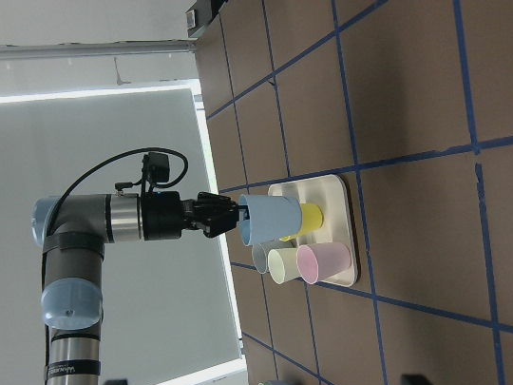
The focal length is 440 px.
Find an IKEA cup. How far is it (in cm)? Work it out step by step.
Location: (323, 260)
Endpoints: (298, 265), (350, 258)
Size in the image = sqrt((350 - 298)**2 + (265 - 258)**2) = 52 px
Actual size ~ 10.0 cm
Depth = focal length * actual size / size in the image = 440 * 10.0 / 52 = 84.6 cm
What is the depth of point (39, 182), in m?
2.330
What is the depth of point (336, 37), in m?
0.767
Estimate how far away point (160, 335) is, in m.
2.560
